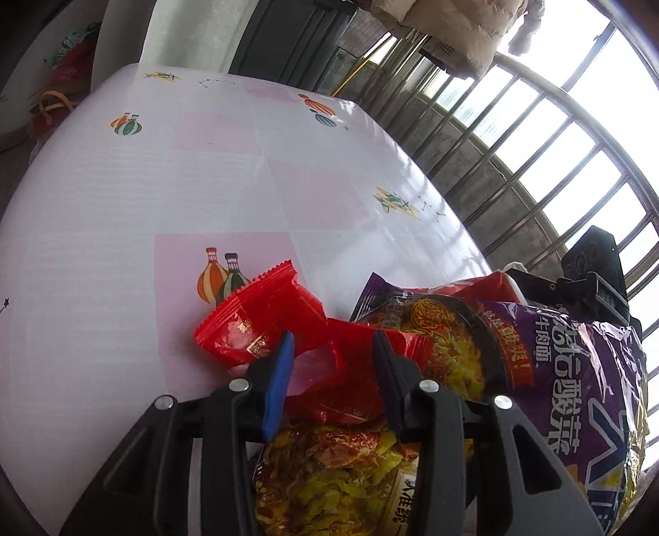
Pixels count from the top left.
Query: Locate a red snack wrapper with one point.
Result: (268, 317)
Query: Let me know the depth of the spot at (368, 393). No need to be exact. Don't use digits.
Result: Ten centimetres
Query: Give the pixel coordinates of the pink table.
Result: (205, 173)
